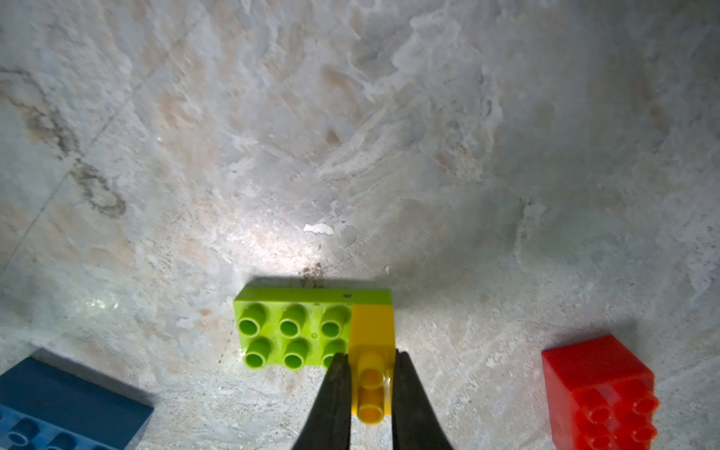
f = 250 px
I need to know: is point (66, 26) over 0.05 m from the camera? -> yep
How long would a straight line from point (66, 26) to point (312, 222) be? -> Measured point to point, point (66, 26) and point (312, 222) are 0.091 m apart.
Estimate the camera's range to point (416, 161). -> The z-distance from the camera to point (416, 161) is 0.089 m.
